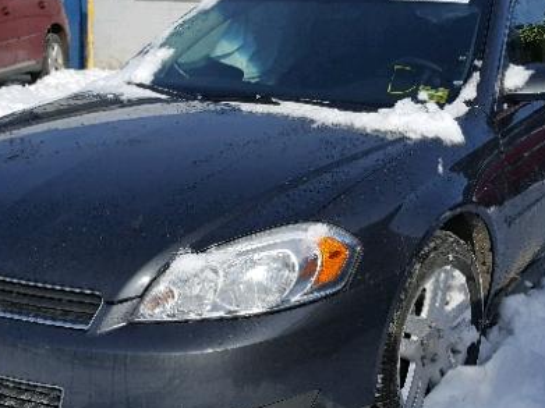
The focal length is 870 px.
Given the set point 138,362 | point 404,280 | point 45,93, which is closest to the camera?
point 138,362

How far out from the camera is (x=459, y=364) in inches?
120

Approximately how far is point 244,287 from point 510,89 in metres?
1.51

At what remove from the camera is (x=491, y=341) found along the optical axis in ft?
11.1

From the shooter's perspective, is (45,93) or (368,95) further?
(45,93)

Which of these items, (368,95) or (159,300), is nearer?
(159,300)

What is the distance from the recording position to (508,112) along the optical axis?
3203mm

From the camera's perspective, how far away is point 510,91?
3.21 m

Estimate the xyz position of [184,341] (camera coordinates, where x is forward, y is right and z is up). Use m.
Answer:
(2.12, -0.21, -0.34)

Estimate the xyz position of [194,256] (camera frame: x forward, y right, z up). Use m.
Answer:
(2.21, -0.20, -0.13)

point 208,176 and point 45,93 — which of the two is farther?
point 45,93

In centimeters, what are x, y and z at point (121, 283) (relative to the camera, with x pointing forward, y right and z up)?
(216, -38, -20)

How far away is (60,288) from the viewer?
2.19 m

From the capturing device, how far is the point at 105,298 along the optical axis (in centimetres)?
216

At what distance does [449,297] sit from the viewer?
9.38 ft

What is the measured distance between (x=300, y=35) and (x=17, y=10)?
667cm

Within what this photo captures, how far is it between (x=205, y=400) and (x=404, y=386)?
78 cm

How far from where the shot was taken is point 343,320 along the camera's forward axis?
2314 mm

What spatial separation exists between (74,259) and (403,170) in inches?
40.4

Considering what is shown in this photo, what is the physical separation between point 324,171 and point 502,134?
913 millimetres

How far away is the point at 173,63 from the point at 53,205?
1489 mm

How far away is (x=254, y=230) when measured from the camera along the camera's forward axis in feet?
7.48

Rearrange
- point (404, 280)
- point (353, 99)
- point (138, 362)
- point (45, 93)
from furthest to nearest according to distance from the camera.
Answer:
1. point (45, 93)
2. point (353, 99)
3. point (404, 280)
4. point (138, 362)
